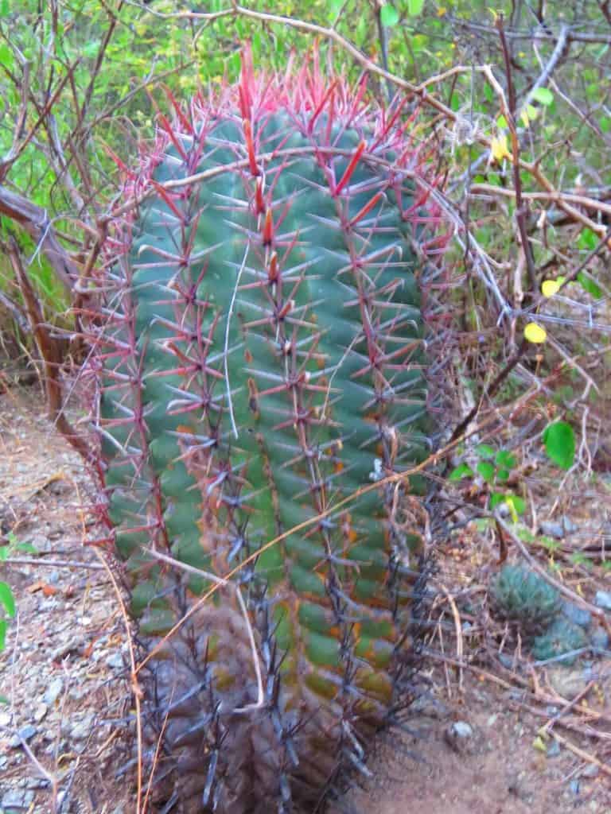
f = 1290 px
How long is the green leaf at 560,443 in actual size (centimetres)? ~3.8 cm
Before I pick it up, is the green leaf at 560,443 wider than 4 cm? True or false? false
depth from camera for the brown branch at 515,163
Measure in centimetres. ~96.6 cm
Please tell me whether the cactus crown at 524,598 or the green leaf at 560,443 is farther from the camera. the cactus crown
